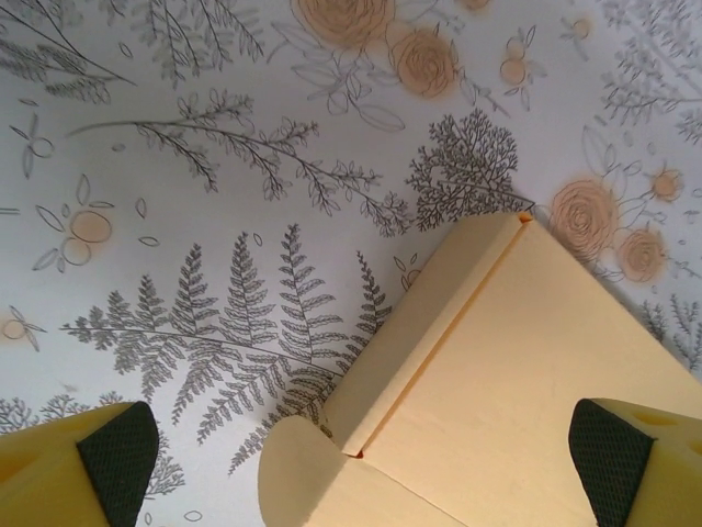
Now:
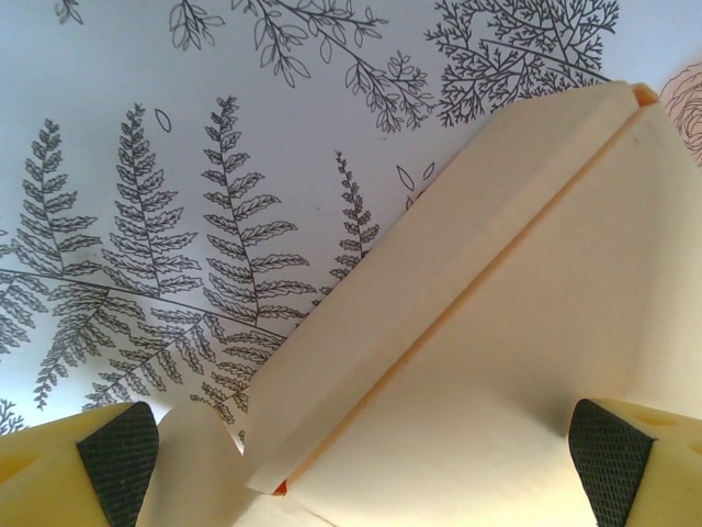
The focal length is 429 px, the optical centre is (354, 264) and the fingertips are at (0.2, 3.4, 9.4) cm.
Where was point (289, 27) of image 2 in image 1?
[327, 184]
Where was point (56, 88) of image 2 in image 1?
[201, 226]
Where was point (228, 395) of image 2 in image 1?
[293, 413]
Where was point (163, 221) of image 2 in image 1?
[256, 298]
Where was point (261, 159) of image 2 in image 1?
[313, 258]
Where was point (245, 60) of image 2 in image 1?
[303, 204]
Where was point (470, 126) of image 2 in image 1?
[436, 230]
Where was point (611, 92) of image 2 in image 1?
[508, 218]
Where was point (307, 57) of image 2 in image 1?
[338, 199]
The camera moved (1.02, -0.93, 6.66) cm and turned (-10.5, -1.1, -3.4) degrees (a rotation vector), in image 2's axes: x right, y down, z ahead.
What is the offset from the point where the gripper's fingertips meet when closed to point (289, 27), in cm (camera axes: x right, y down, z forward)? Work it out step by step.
Same point in image 1: (327, 184)
Lens distortion: small
Corrected for the turn = (327, 184) rotated by (10.5, 1.1, 3.4) degrees = (342, 98)
Disparity in y = 98 − 27 = 71 px
Pixels from centre = 98 − 264 = -166 px
Depth = (focal length × move down − pixels from centre × move ahead) / disparity = (429 × (-0.93) − (-166) × 6.66) / 71 = (-398.97 − (-1105.56)) / 71 = 706.59 / 71 = 10.0 cm
Right of the camera = (x − centre x) × depth / focal length = (289 − 354) × 10.0 / 429 = -1.5 cm
Down from the camera = (y − centre y) × depth / focal length = (27 − 264) × 10.0 / 429 = -5.5 cm
Offset = (right, down, depth) − fingertips = (-1.5, -5.5, 10.0) − (0.2, 3.4, 9.4) = (-1.7, -8.9, 0.6) cm
Would the fingertips close on that exact spot? no
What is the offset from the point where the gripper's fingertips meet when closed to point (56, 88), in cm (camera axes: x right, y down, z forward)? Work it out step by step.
Same point in image 1: (201, 226)
Lens distortion: small
Corrected for the turn = (201, 226) rotated by (10.5, 1.1, 3.4) degrees = (210, 136)
Disparity in x = 210 − 56 = 154 px
Pixels from centre = 210 − 354 = -144 px
Depth = (focal length × move right − pixels from centre × move ahead) / disparity = (429 × 1.02 − (-144) × 6.66) / 154 = (437.58 − (-959.04)) / 154 = 1396.62 / 154 = 9.1 cm
Right of the camera = (x − centre x) × depth / focal length = (56 − 354) × 9.1 / 429 = -6.3 cm
Down from the camera = (y − centre y) × depth / focal length = (88 − 264) × 9.1 / 429 = -3.7 cm
Offset = (right, down, depth) − fingertips = (-6.3, -3.7, 9.1) − (0.2, 3.4, 9.4) = (-6.5, -7.1, -0.3) cm
Would the fingertips close on that exact spot? no
